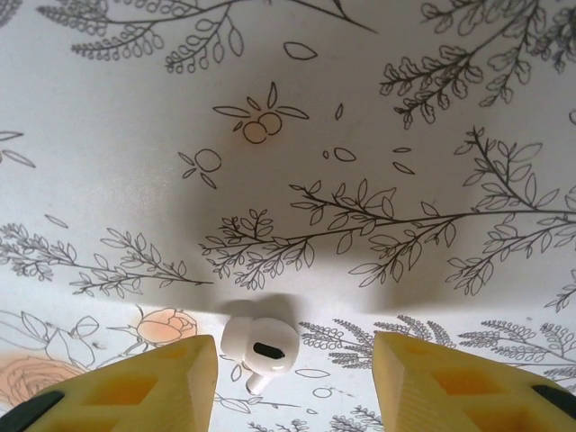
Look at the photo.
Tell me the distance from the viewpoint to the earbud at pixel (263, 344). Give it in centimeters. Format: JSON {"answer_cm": 9.6}
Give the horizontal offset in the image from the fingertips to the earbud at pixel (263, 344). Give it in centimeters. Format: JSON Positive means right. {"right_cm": -0.9}
